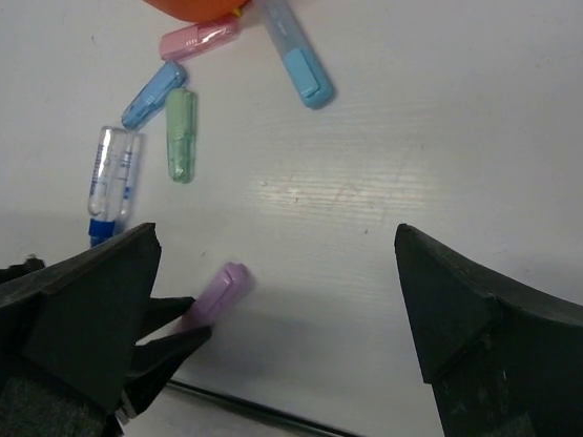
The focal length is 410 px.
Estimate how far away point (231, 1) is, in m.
0.33
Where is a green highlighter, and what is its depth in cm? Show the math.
Position in the image: (181, 134)
Edge pixels: (181, 88), (181, 183)
Size in the image = 183 - 88 = 95 px
Actual size ≈ 8.5 cm
Distance = focal length * actual size / size in the image = 410 * 8.5 / 95 = 36.7 cm
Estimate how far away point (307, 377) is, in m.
0.30
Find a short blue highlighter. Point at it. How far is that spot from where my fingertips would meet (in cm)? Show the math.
Where the fingertips would meet: pixel (275, 235), depth ≈ 14.9 cm
Short blue highlighter: pixel (152, 96), depth ≈ 38.6 cm
Ahead = object depth - fingertip depth = 38.6 - 14.9 = 23.7 cm
Right of the fingertips ≈ -12.5 cm
Down from the fingertips ≈ -10.0 cm
Total distance = sqrt(ahead^2 + right^2 + down^2) = sqrt(23.7^2 + (-12.5)^2 + (-10.0)^2) = 28.6 cm
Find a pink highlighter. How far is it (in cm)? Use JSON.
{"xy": [199, 40], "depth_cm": 36.9}
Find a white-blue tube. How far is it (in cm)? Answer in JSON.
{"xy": [111, 181], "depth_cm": 39.3}
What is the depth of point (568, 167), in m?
0.23
